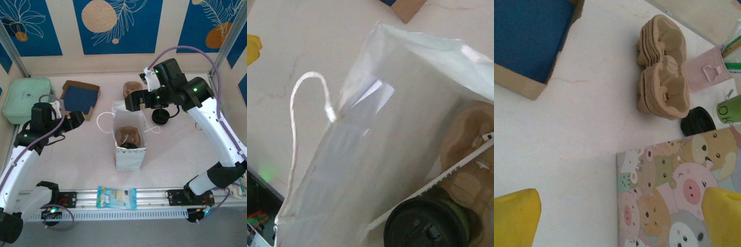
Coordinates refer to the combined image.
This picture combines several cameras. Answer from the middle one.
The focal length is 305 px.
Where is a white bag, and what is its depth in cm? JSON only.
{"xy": [377, 140], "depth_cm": 26.7}
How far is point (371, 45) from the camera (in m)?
0.203
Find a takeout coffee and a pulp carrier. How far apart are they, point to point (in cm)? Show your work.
Takeout coffee: pixel (427, 242), depth ~ 29.8 cm
Pulp carrier: pixel (477, 147), depth ~ 40.0 cm
Difference across the image ~ 11.0 cm
Depth difference = 40.0 - 29.8 = 10.2 cm
Distance = sqrt(difference across the image**2 + depth difference**2) = sqrt(11.0**2 + 10.2**2) = 15.0 cm
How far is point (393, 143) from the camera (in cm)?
30.0
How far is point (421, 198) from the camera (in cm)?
31.7
